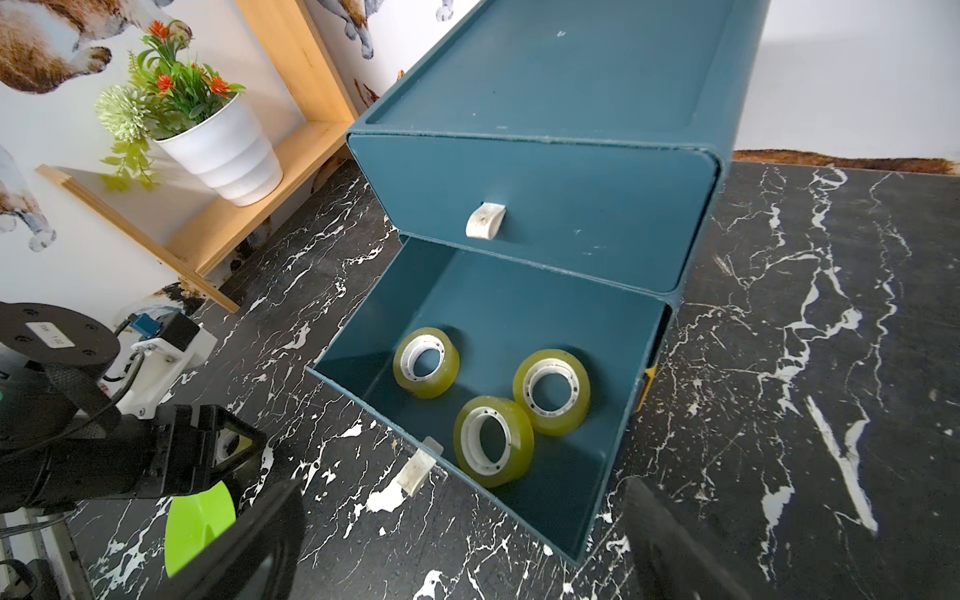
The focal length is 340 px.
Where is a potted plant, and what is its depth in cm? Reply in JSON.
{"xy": [178, 107], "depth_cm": 45.3}
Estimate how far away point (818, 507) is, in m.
0.218
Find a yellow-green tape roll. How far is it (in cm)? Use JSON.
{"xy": [495, 471], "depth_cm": 19.4}
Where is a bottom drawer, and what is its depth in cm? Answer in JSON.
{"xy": [508, 309], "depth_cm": 27.0}
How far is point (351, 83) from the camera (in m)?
0.701
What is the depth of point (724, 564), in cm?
6.5
